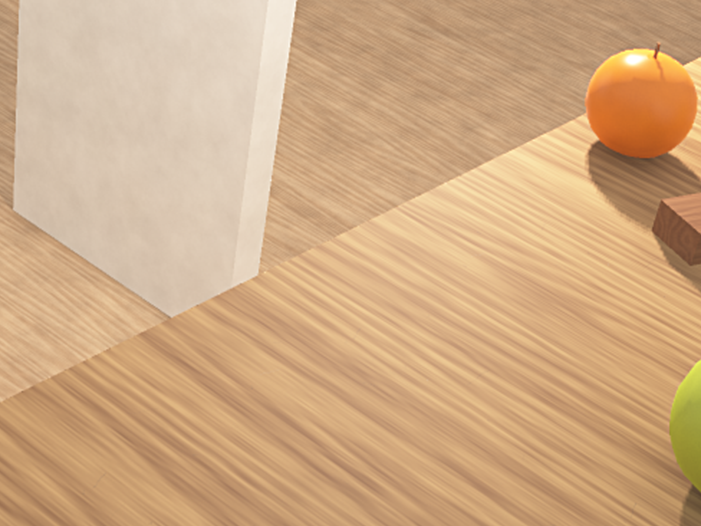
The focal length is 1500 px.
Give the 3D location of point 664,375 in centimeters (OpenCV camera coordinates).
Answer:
(16.3, 5.9, 76.9)

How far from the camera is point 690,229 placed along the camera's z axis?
0.86m

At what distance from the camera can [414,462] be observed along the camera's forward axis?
2.244 feet

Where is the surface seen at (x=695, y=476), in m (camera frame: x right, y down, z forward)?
(0.156, 0.096, 0.667)

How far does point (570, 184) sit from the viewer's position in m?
0.92

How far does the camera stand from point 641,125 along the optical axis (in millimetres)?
927

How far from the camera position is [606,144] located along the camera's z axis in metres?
0.95

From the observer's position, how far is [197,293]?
2240 mm

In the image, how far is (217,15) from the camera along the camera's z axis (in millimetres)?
2007

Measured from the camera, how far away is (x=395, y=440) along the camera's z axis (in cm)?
69.5

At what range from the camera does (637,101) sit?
3.029 ft
